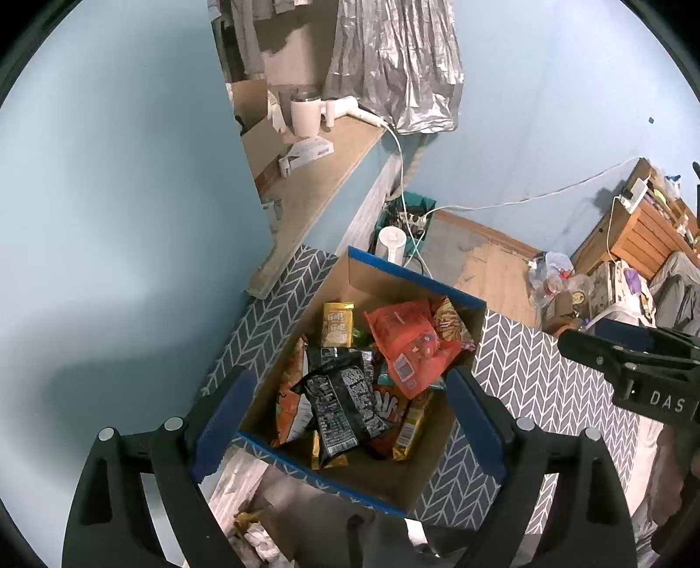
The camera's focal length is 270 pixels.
Please tell me whether pixel (337, 299) or the cardboard box @ (416, 280) is farther from the camera.
Answer: Pixel (337, 299).
Which is closest to the camera between pixel (353, 514) and pixel (537, 258)?
Answer: It's pixel (353, 514).
Is pixel (541, 441) further back in the scene than pixel (444, 308)?
Answer: Nope.
